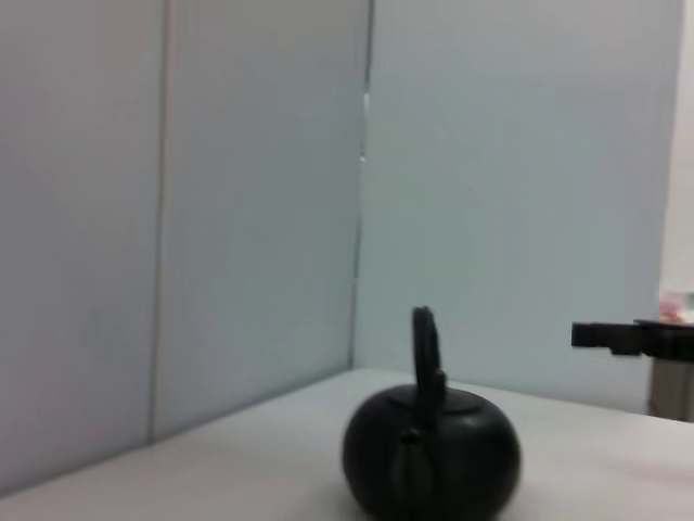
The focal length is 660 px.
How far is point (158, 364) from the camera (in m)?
0.619
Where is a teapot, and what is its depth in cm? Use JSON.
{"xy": [433, 459], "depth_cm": 41.5}
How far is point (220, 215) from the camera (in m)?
0.676
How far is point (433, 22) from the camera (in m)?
0.885
